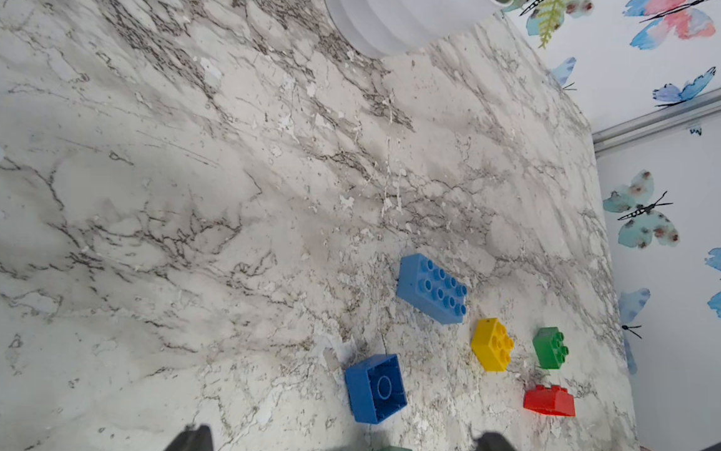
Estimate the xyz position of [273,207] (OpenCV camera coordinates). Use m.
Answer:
(-0.056, -0.011, 0.267)

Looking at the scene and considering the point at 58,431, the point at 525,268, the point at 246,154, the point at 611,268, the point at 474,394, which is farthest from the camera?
the point at 611,268

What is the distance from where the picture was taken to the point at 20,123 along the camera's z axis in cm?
17.6

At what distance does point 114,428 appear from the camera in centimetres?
18.2

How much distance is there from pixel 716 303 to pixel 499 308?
505 mm

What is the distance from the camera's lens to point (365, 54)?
367mm

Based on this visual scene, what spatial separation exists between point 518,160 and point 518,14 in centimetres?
25.5

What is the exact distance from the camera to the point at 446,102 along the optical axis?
1.530 feet

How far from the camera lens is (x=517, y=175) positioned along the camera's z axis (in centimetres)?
56.1

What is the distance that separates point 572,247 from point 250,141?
1.818 feet

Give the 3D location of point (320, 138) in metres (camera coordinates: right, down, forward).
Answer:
(-0.030, -0.061, 0.310)

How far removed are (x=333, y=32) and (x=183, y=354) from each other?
262 millimetres

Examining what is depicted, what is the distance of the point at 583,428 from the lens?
0.530 meters

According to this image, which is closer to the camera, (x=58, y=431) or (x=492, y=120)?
(x=58, y=431)

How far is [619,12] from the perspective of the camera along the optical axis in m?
0.667

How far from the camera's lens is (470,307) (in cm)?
40.9

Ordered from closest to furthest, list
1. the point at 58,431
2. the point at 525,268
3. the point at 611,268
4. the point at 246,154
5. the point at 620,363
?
the point at 58,431 < the point at 246,154 < the point at 525,268 < the point at 620,363 < the point at 611,268

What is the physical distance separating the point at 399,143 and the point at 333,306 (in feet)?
0.536

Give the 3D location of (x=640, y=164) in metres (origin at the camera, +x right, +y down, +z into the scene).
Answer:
(0.553, -0.115, 0.866)

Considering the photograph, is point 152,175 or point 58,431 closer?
point 58,431

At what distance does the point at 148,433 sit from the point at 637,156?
970 millimetres

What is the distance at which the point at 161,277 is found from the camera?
0.682 feet

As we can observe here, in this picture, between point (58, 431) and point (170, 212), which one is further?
point (170, 212)
